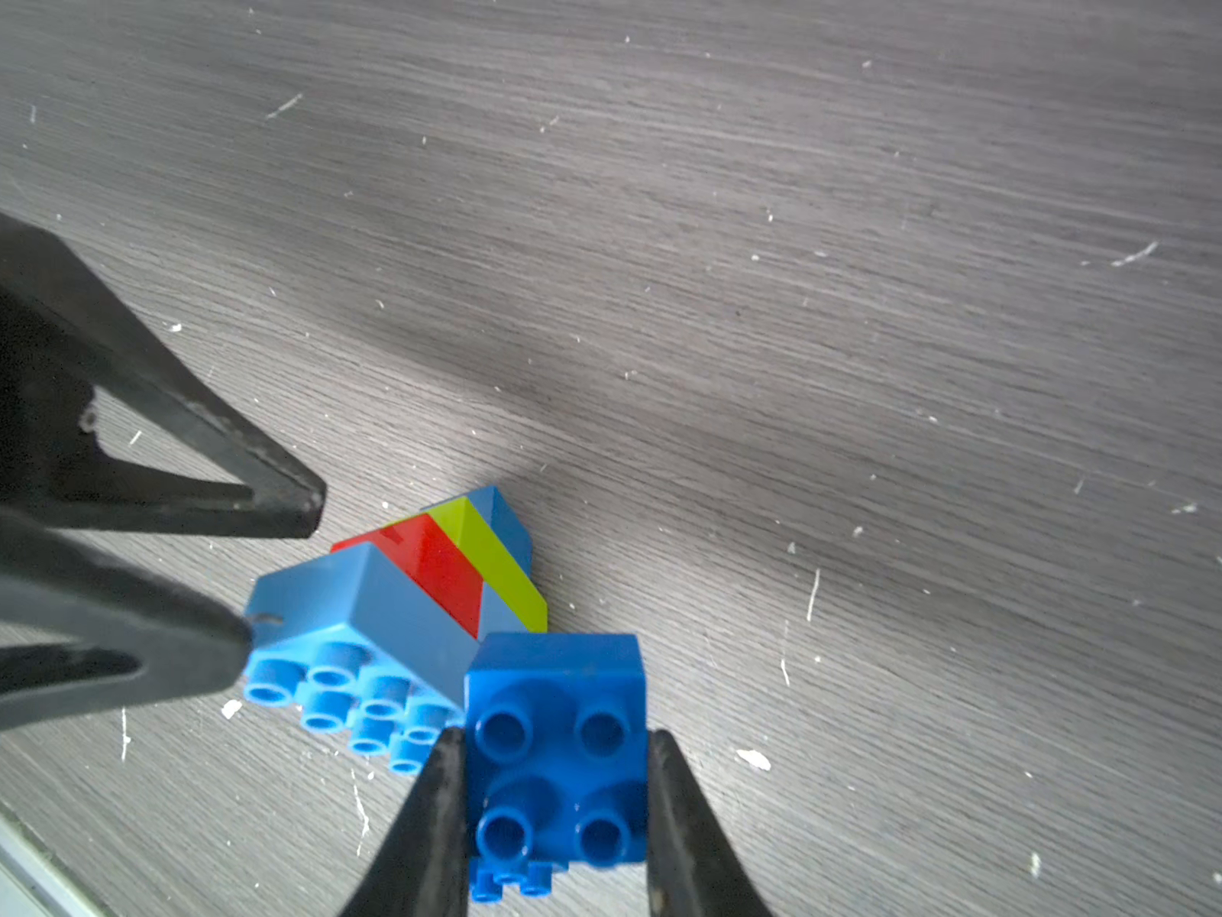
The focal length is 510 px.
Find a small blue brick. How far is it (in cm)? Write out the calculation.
Pixel: (557, 689)
Endpoints: (467, 768), (646, 763)
Size in pixels = √((646 - 467)² + (768 - 763)²) = 179 px
True size ≈ 2.9 cm
Distance = focal length × true size / size in pixels = 510 × 2.9 / 179 = 8.3 cm
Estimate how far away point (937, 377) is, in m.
0.169
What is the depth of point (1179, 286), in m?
0.153
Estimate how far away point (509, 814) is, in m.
0.077
